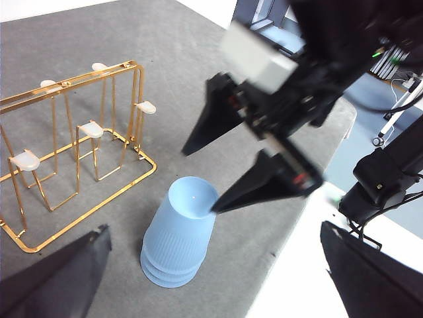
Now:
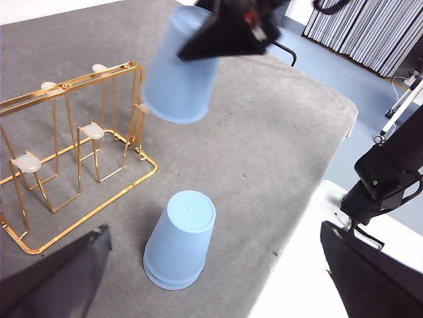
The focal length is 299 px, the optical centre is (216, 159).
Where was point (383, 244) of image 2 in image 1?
[380, 245]
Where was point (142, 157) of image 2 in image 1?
[141, 156]
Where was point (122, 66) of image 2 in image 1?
[122, 65]
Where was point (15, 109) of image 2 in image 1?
[14, 107]
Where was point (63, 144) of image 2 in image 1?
[61, 143]
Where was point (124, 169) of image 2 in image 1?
[123, 168]
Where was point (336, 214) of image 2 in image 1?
[334, 215]
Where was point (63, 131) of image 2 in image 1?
[62, 129]
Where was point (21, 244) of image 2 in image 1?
[19, 242]
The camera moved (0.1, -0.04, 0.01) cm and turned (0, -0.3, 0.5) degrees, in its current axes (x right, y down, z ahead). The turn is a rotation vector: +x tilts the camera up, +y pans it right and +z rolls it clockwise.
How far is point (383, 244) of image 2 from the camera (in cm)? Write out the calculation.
Match in image 1: (380, 245)
Lens distortion: small
With the camera's turn undone = (380, 245) rotated by (0, 0.3, -0.5) degrees = (383, 244)
Disparity in x = 383 - 383 = 0 px, too small to triangulate
Depth ≈ 54.8 cm
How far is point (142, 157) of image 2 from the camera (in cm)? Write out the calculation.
Match in image 1: (141, 156)
Lens distortion: small
With the camera's turn undone = (141, 156) rotated by (0, 0.3, -0.5) degrees = (143, 157)
Disparity in x = 143 - 142 = 1 px, too small to triangulate
Depth ≈ 54.5 cm
